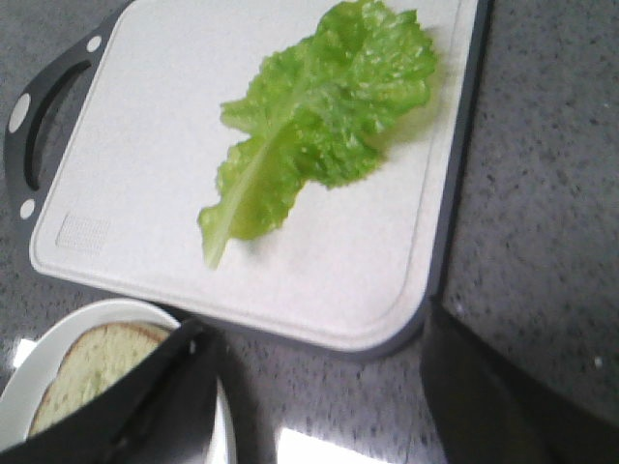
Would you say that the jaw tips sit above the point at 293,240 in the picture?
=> no
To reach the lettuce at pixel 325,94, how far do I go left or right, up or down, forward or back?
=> 0.6 centimetres to the right / 4.5 centimetres up / 15.9 centimetres forward
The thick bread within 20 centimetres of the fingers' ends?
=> yes
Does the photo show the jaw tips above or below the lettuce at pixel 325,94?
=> below
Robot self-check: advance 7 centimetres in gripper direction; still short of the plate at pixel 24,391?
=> yes
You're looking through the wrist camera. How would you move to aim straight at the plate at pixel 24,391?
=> 18.1 centimetres to the left / 13.5 centimetres down
